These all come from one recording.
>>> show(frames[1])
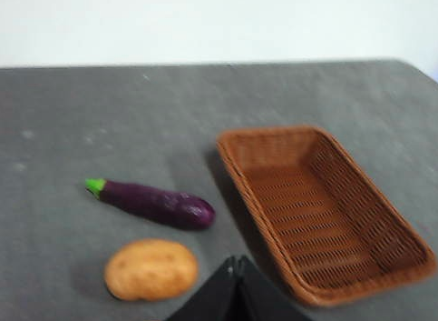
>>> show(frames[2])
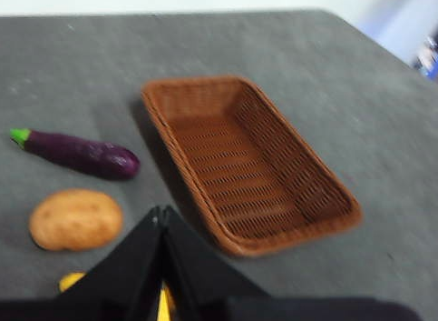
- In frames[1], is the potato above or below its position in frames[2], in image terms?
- below
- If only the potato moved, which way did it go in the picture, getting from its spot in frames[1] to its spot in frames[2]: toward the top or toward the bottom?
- toward the top
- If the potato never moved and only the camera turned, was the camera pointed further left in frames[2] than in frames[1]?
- no
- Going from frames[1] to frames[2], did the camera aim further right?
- yes
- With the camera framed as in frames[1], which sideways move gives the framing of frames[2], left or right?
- right
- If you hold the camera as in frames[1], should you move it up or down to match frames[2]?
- down
